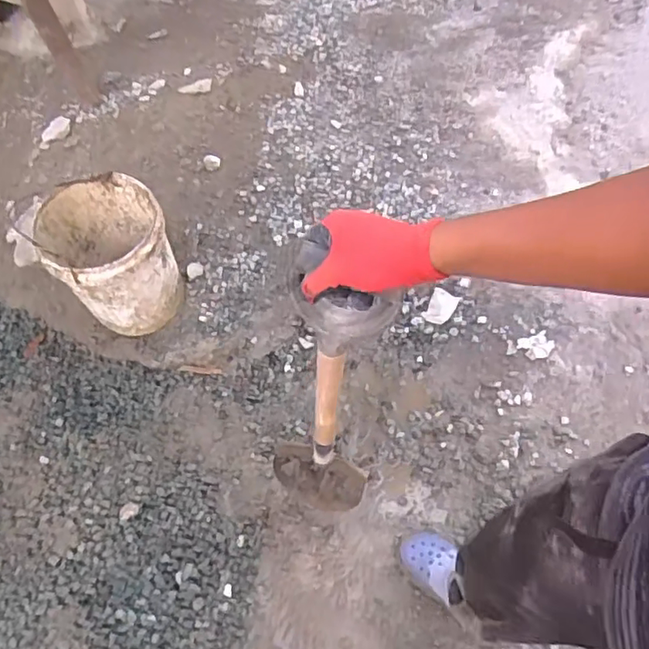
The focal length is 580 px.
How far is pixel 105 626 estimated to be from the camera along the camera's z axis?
4.024ft

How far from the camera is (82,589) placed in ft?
4.147

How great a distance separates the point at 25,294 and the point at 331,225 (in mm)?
1502

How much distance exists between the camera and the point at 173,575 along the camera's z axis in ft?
4.358

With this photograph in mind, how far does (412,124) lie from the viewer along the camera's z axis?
195.5 centimetres

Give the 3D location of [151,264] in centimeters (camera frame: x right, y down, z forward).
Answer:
(-41.8, -14.5, 139.6)

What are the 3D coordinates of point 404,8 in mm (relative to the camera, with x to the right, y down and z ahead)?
(310, -1224, 2236)

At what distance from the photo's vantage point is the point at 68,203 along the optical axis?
1.444m

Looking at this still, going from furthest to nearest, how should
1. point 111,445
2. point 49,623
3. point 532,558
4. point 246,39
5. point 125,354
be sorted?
point 246,39
point 125,354
point 111,445
point 49,623
point 532,558

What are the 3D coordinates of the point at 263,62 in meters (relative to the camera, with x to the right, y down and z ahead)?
(-0.220, -0.941, 2.068)

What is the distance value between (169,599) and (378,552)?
0.490 metres

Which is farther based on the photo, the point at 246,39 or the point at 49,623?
the point at 246,39

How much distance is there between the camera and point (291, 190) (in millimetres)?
1851

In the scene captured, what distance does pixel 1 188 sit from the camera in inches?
72.50

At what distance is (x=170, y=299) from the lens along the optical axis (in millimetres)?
1587

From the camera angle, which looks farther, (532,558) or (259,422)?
(259,422)

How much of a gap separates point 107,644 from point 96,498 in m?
0.317

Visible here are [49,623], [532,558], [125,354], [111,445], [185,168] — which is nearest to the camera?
[532,558]

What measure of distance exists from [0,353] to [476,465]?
4.385 feet

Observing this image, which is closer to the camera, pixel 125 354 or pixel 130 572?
pixel 130 572

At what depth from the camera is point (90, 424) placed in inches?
58.06

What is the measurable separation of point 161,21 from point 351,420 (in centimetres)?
174.9

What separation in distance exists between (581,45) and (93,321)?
6.201 ft
